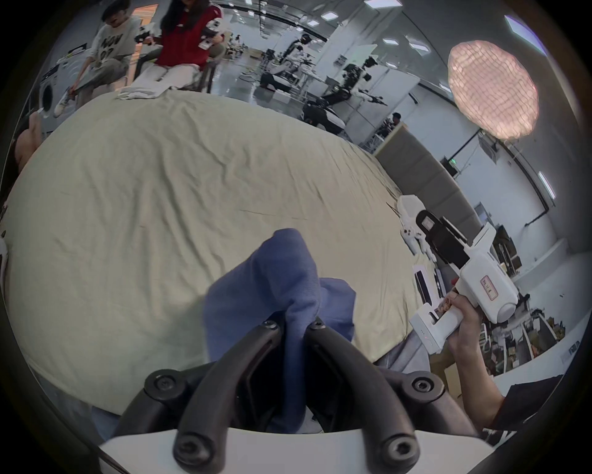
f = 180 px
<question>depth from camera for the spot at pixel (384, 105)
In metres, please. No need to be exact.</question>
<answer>2.08 metres</answer>
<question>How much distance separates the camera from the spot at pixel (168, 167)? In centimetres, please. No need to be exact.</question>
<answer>30 centimetres</answer>
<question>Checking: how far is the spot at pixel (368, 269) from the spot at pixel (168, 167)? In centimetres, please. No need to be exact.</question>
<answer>56 centimetres</answer>
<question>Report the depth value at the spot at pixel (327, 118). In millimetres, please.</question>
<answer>2125 millimetres</answer>
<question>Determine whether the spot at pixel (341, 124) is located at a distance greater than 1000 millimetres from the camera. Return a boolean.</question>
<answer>true</answer>
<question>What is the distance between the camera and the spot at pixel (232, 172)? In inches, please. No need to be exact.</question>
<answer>15 inches</answer>
